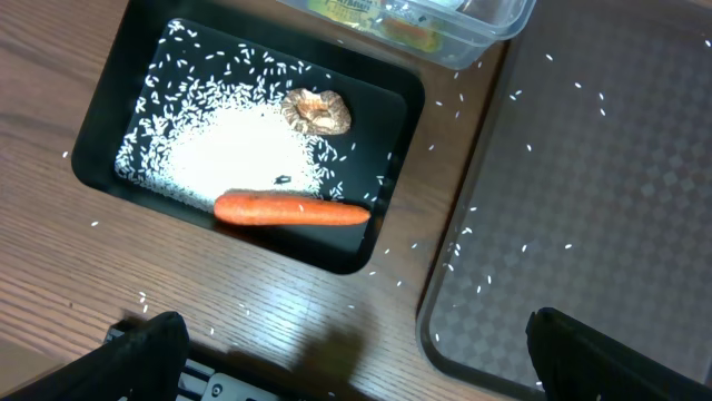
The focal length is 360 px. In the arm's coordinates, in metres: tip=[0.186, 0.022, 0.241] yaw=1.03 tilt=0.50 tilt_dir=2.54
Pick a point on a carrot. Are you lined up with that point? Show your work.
Carrot: at (246, 209)
Spot straight below the gripper: (349, 247)
Offset right in the picture ≈ -0.091 m
Offset up in the picture ≈ 0.034 m
Picture right, in the arm's axes = (cos(yaw), sin(yaw)) = (cos(1.03), sin(1.03)) = (0.515, 0.857)
Picture up, in the arm's axes = (-sin(yaw), cos(yaw)) = (-0.857, 0.515)
Move = offset right × picture right + offset up × picture up = -0.091 × (0.515, 0.857) + 0.034 × (-0.857, 0.515) = (-0.076, -0.060) m
Target = tip + move = (0.186, 0.022) + (-0.076, -0.060) = (0.110, -0.038) m
Distance to move = √((-0.076)² + (-0.060)²) = 0.097 m
Lined up (within 0.02 m)? 0.097 ≥ 0.02, so no
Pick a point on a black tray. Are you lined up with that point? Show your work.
Black tray: at (379, 88)
Spot straight below the gripper: (349, 247)
Offset right in the picture ≈ 0.028 m
Offset up in the picture ≈ 0.152 m
Picture right, in the arm's axes = (cos(yaw), sin(yaw)) = (cos(1.03), sin(1.03)) = (0.515, 0.857)
Picture up, in the arm's axes = (-sin(yaw), cos(yaw)) = (-0.857, 0.515)
Move = offset right × picture right + offset up × picture up = 0.028 × (0.515, 0.857) + 0.152 × (-0.857, 0.515) = (-0.116, 0.102) m
Target = tip + move = (0.186, 0.022) + (-0.116, 0.102) = (0.070, 0.124) m
Distance to move = √((-0.116)² + 0.102²) = 0.154 m
Lined up (within 0.02 m)? 0.154 ≥ 0.02, so no
